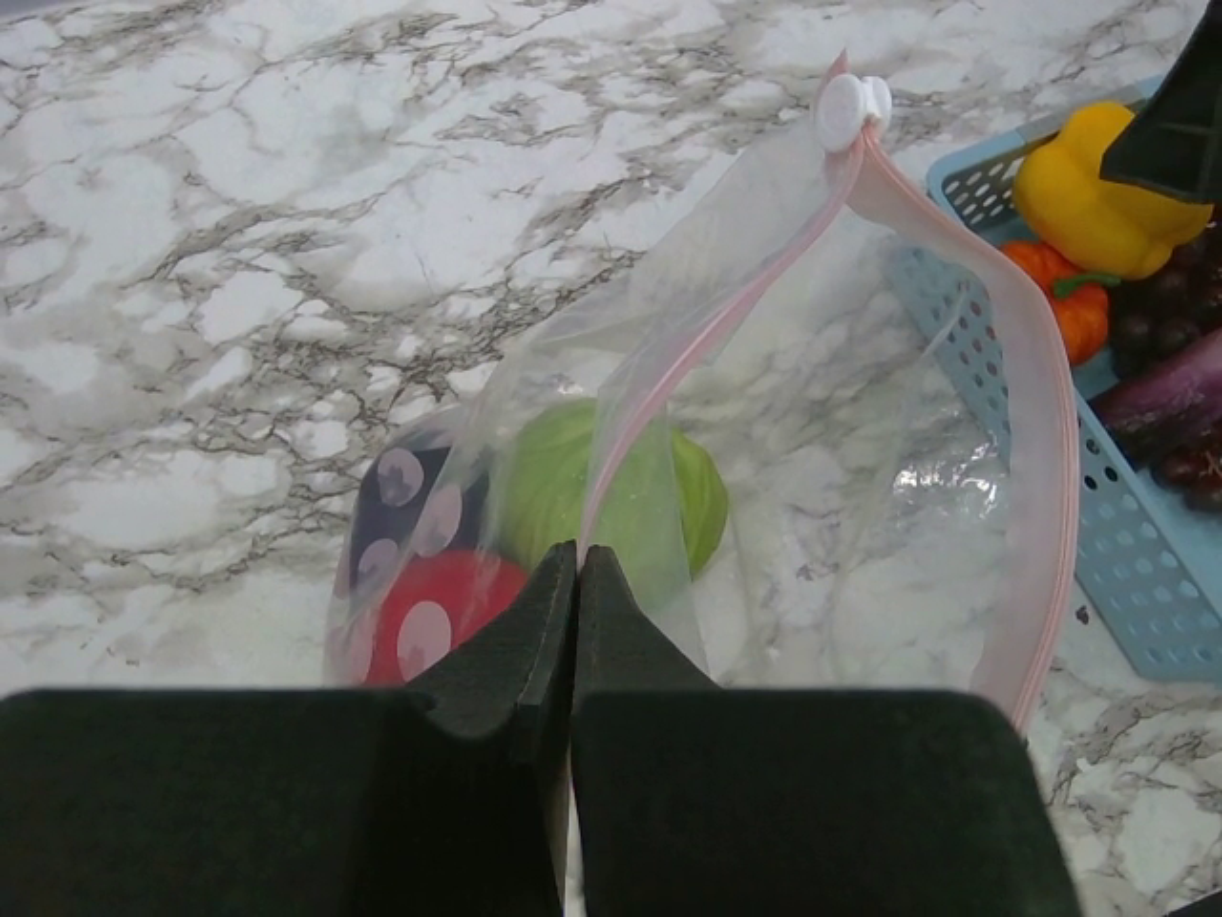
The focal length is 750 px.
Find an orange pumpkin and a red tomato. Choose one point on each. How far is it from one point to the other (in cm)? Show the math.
Orange pumpkin: at (1075, 295), depth ≈ 39.5 cm
Red tomato: at (443, 597), depth ≈ 26.6 cm
Offset in the image plane ≈ 33.6 cm
Depth offset = 39.5 − 26.6 = 12.9 cm
Straight-line distance = √(offset in the image plane² + depth offset²) = √(33.6² + 12.9²) = 36.0 cm
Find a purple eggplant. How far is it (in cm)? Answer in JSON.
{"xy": [1169, 405], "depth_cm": 36.7}
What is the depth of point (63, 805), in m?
0.03
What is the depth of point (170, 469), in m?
0.40
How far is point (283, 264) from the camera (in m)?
0.44
